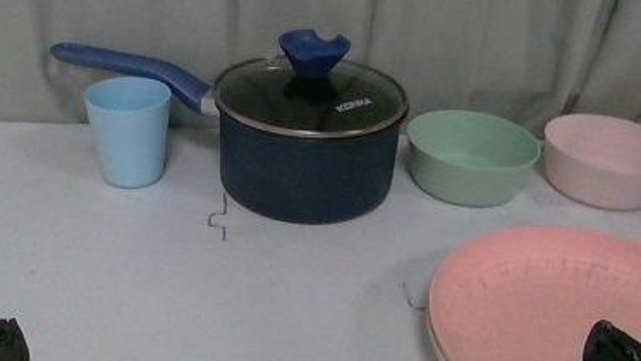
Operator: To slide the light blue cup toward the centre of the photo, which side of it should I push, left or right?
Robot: Left.
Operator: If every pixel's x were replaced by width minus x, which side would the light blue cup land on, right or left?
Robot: Right.
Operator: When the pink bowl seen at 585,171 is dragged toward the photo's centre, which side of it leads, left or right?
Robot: Left.
